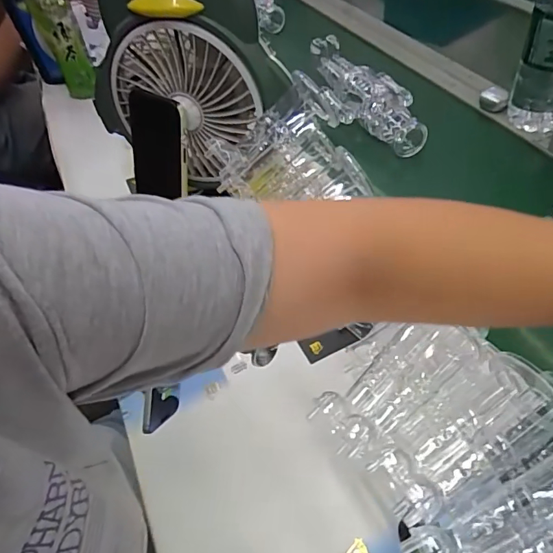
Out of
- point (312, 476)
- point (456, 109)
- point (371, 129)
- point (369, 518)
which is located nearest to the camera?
point (369, 518)

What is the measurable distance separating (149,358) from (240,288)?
0.063m

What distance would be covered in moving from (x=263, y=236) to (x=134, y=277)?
6.6cm

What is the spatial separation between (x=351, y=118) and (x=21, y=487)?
2.148 feet

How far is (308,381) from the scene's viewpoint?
42.7 centimetres

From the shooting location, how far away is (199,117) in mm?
553

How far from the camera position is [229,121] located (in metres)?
0.557

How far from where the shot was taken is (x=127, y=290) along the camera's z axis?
216mm

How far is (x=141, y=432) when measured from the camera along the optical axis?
0.414 m

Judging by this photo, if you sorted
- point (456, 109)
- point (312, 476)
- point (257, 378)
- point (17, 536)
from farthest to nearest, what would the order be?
1. point (456, 109)
2. point (257, 378)
3. point (312, 476)
4. point (17, 536)

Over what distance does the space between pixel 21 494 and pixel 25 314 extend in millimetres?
87

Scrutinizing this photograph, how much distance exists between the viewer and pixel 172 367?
0.262 meters

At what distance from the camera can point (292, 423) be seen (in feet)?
1.340

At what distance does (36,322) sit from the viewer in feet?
0.655

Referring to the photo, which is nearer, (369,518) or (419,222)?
(419,222)

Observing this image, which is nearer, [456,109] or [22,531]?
[22,531]

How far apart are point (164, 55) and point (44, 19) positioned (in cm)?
41.2

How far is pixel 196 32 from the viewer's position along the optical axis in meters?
0.501

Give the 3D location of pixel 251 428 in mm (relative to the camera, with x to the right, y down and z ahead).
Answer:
(-21, 139, 411)

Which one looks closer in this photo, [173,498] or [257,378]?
[173,498]

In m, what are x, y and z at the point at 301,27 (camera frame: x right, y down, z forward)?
(0.073, -0.671, 1.238)

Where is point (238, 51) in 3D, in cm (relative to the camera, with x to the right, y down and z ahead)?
(-3.9, -24.6, 50.9)

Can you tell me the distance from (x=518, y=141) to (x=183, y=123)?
1.660 feet
